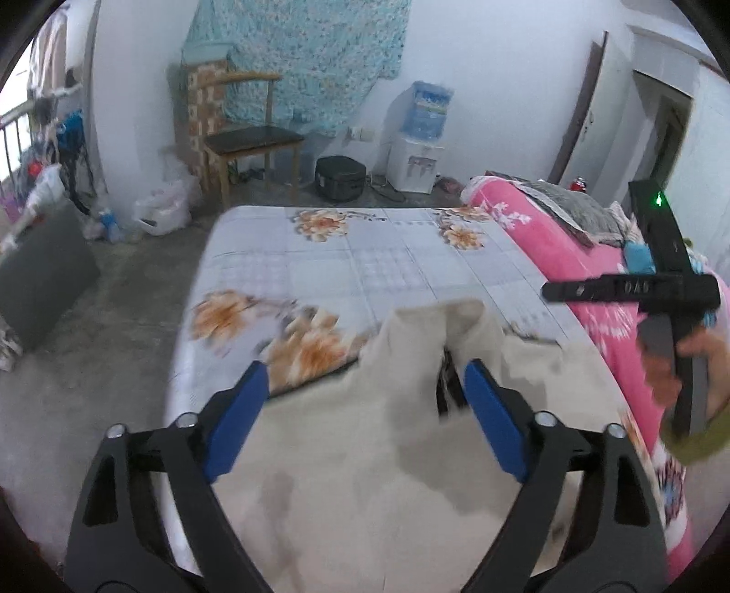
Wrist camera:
Okay, how far behind the jacket seen at (346, 461) does the spot at pixel (406, 128) sit? Tell me briefly.

Something like 138.2 centimetres.

Okay, how far behind the spot at pixel (138, 378) does the spot at pixel (506, 89) sit? Tell me briefly.

Something like 83.1 centimetres.

Okay, how far behind the spot at pixel (345, 455) does the spot at pixel (523, 140) sit? Tell me briefly.

Something like 156.3 centimetres.

Okay, how far behind the bed seen at (365, 260) does the spot at pixel (348, 148) sit? Tell me briefly.

Something like 126.5 centimetres.

How far off is the spot at pixel (299, 314) from whoever took this picture? Answer in a sentence.

It's roughly 32.9 centimetres from the lens.

What's the as-the-crow-flies distance from the bed seen at (365, 260) to the jacket seen at (346, 461)? Answer in a sentence.

I get 29.8 centimetres.

